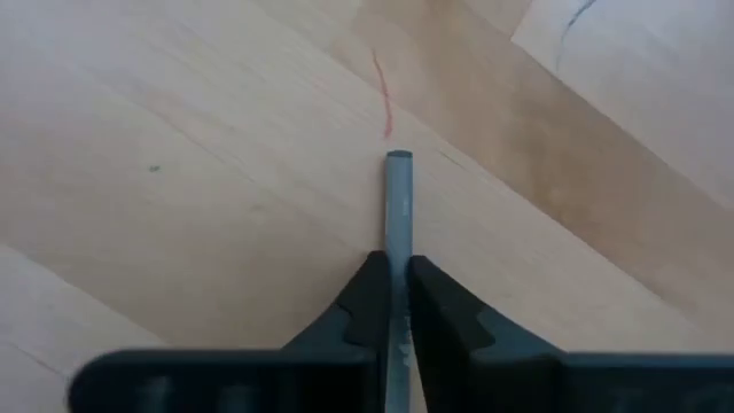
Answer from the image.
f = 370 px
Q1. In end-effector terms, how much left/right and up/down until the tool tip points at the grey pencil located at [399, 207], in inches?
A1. 0.1 in left, 0.8 in up

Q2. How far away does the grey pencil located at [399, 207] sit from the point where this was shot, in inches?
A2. About 3.9 in

